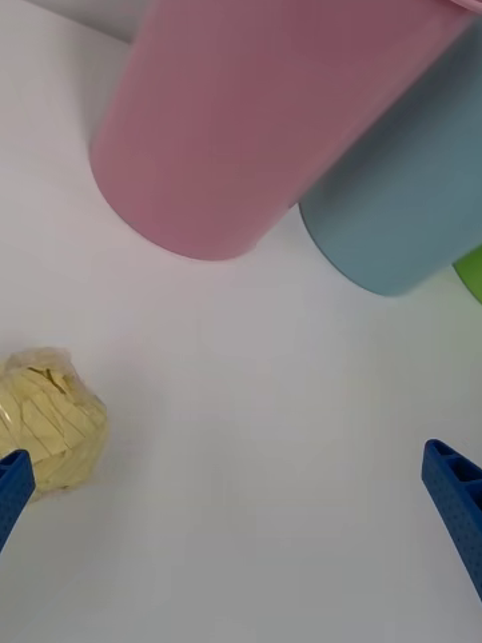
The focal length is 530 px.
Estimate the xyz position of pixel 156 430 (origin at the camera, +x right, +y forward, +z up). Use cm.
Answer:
(-4.7, 29.1, -6.0)

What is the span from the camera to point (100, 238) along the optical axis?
0.34 meters

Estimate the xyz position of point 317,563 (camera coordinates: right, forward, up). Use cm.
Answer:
(4.4, 30.3, -13.9)

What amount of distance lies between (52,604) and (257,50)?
0.27 metres

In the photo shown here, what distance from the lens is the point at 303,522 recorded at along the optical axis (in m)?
0.31

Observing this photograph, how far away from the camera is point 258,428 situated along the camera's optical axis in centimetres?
32.8

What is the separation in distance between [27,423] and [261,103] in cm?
19.3

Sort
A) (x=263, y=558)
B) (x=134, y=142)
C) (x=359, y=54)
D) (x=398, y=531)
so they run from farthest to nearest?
1. (x=398, y=531)
2. (x=134, y=142)
3. (x=263, y=558)
4. (x=359, y=54)

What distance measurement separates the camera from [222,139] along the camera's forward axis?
0.29m

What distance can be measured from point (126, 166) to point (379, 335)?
249 millimetres

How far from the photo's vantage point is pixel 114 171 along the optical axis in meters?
0.34

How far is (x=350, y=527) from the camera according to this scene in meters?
0.33

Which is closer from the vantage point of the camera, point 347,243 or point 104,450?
point 104,450

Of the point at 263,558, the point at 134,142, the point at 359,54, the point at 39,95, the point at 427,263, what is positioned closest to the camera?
the point at 359,54

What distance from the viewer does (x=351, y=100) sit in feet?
0.90

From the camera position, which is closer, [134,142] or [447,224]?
[134,142]

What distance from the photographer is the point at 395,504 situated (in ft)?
1.17

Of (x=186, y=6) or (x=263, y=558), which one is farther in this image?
(x=263, y=558)

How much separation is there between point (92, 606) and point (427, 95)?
36.7 centimetres

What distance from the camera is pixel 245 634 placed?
0.859ft

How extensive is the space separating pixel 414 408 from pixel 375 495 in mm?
96

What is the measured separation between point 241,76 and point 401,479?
11.14 inches

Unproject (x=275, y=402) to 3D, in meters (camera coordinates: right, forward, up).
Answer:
(0.023, 0.348, -0.053)
